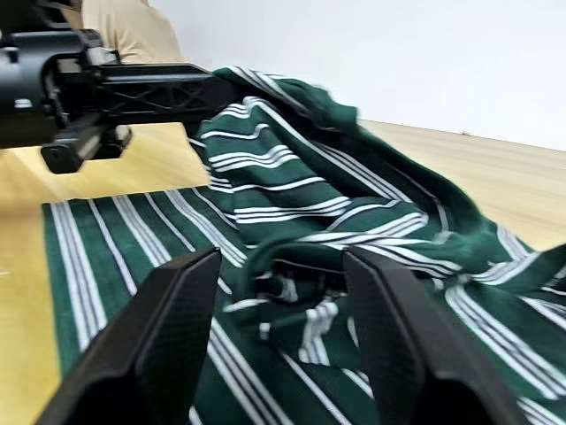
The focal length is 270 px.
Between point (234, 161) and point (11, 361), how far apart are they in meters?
0.128

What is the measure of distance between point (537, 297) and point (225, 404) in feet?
0.559

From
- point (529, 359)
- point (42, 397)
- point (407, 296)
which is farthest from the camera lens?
point (529, 359)

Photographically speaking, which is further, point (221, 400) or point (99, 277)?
point (99, 277)

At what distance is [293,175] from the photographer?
0.491 ft

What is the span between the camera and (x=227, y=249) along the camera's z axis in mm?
171

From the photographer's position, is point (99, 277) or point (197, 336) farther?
point (99, 277)

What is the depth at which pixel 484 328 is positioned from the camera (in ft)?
0.429

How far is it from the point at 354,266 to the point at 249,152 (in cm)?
9.7

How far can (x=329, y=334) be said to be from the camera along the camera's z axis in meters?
0.118

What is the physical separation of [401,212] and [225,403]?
0.136 meters

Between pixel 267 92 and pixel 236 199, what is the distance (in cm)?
6.3

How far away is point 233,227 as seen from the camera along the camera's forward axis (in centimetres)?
19.5

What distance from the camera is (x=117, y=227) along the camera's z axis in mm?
185

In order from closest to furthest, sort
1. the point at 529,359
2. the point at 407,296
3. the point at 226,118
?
the point at 407,296 → the point at 529,359 → the point at 226,118

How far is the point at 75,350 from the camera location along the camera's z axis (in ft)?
0.347

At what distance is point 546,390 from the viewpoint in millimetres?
105

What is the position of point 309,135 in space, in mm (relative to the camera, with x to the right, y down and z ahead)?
(15, -55, 157)

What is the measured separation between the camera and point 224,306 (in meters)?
0.130

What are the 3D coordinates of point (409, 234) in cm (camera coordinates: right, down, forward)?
(7.3, 0.3, 15.7)

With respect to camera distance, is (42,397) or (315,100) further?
(315,100)

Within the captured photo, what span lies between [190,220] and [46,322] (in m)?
0.103

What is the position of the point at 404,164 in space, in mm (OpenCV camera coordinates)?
(72, -38, 161)
